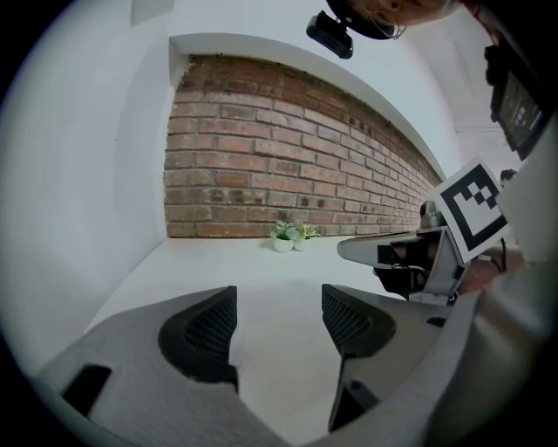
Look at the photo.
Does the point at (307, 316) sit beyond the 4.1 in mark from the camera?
yep
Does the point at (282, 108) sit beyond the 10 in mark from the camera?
yep
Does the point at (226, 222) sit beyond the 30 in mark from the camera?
nope
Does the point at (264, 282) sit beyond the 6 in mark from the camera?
yep
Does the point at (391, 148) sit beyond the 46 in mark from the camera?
nope
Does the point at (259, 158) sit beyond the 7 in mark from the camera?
yep
